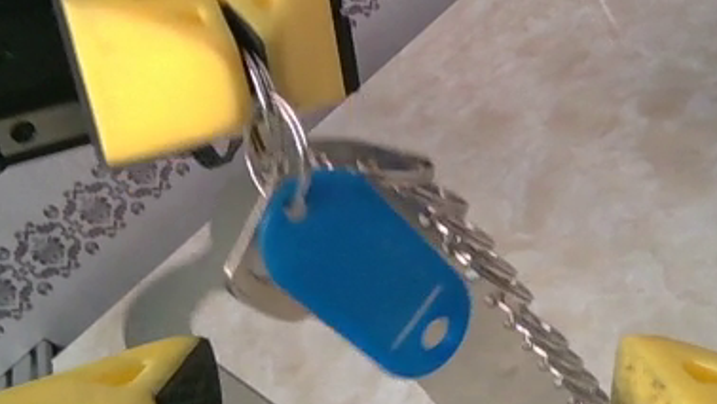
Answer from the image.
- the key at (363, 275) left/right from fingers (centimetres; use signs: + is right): -0.9
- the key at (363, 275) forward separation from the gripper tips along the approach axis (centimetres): 3.7
